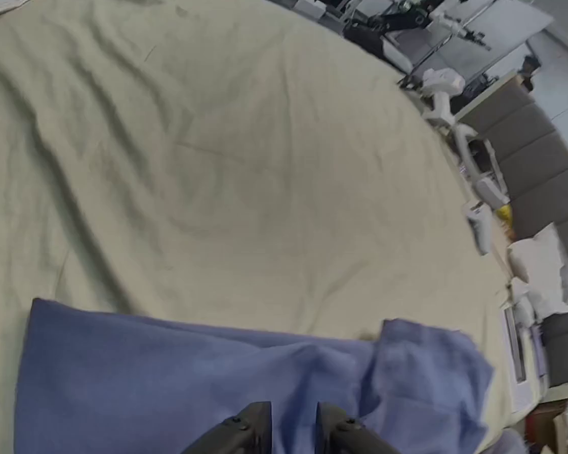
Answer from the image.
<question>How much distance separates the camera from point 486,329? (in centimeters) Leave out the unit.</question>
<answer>38.8</answer>
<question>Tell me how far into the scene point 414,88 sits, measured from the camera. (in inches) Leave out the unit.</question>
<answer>33.6</answer>
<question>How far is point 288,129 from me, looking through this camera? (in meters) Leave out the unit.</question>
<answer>0.362</answer>
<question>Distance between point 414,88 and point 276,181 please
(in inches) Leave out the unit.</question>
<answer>32.7</answer>
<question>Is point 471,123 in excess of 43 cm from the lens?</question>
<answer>yes</answer>
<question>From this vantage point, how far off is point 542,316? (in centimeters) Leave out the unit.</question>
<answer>56.7</answer>
